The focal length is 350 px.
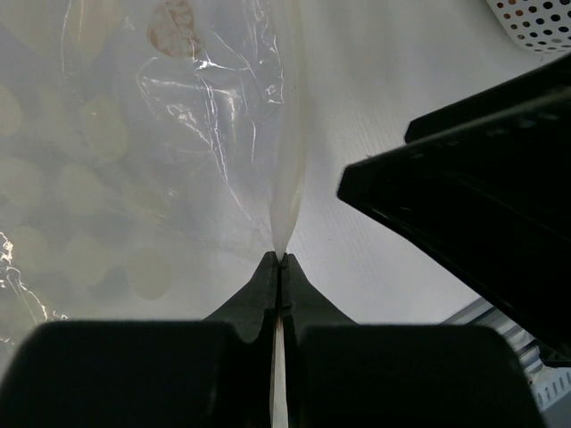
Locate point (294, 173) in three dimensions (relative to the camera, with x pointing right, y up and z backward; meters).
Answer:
(0.006, 0.034, -0.271)

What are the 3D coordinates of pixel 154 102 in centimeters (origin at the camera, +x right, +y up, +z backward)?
(-9.0, 7.9, -23.6)

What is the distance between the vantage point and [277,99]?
0.847ft

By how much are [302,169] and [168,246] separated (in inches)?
4.53

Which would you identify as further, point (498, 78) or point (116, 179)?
point (498, 78)

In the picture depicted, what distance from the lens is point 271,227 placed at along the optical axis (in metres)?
0.272

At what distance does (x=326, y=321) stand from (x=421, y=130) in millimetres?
139

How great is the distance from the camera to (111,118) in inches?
8.97

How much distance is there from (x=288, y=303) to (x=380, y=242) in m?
0.225

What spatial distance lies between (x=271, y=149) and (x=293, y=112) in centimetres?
3.2

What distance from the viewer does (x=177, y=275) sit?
0.835 feet

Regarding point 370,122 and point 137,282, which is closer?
point 137,282

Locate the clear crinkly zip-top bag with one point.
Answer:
(178, 134)

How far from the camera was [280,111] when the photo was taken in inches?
10.25

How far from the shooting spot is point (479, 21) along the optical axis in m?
0.300

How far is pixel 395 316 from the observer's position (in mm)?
317

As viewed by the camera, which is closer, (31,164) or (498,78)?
(31,164)

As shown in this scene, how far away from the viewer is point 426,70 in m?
0.292
